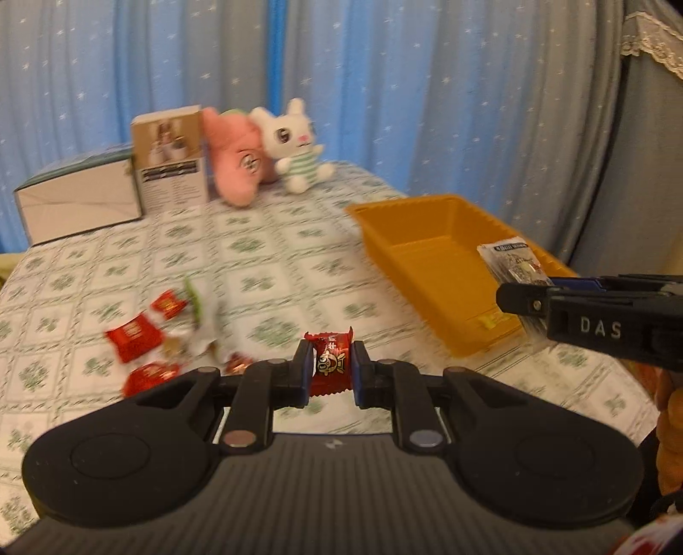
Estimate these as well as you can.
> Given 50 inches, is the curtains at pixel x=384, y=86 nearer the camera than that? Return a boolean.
True
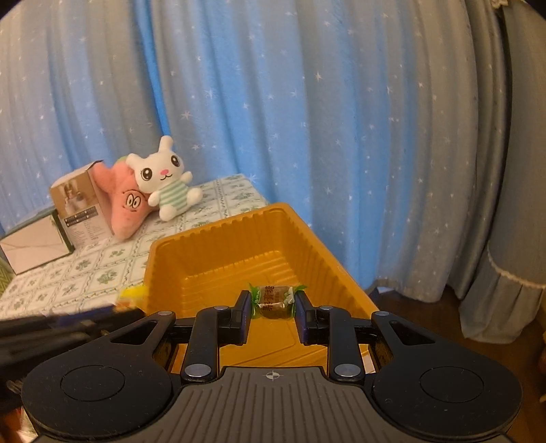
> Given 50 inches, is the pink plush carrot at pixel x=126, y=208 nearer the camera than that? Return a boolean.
True
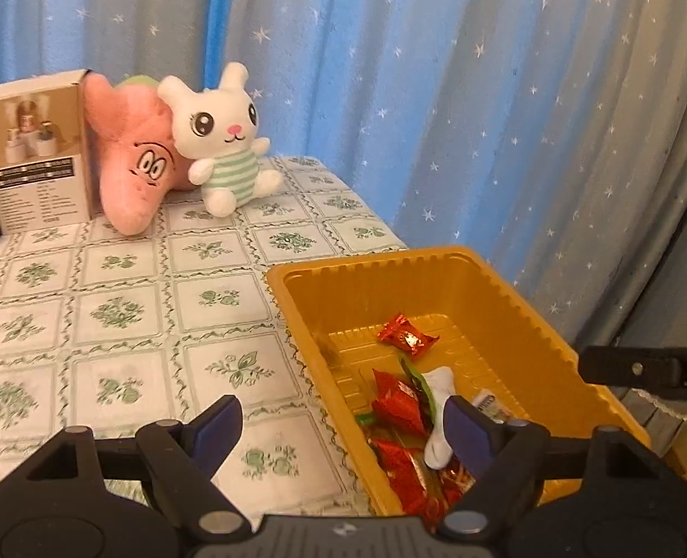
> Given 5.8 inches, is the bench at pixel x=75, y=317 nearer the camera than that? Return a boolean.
False
